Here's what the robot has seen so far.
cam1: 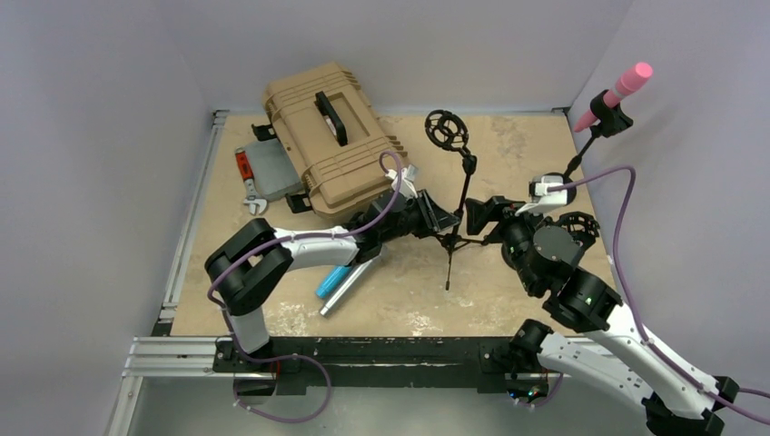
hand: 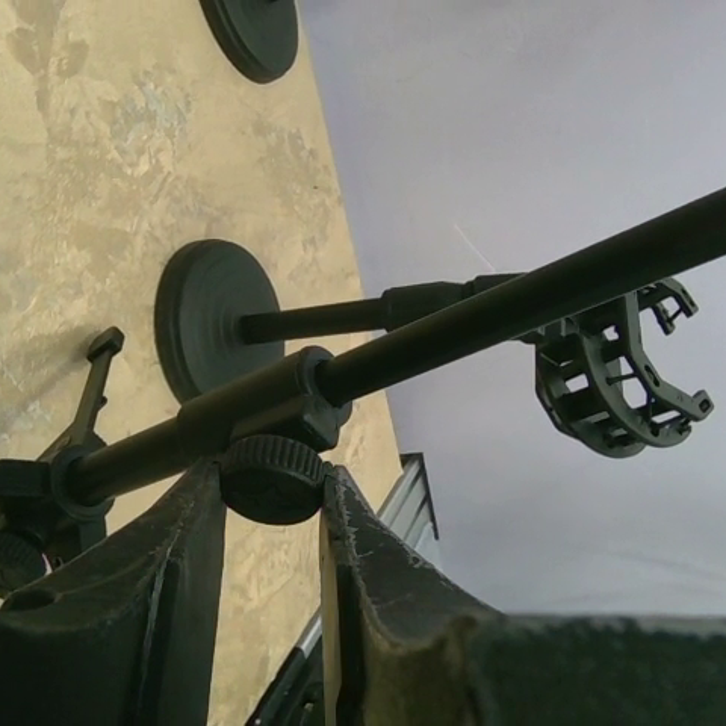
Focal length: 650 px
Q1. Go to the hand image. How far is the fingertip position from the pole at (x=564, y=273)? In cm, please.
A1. The pole at (x=564, y=273) is located 7.6 centimeters from the end effector's fingertips.

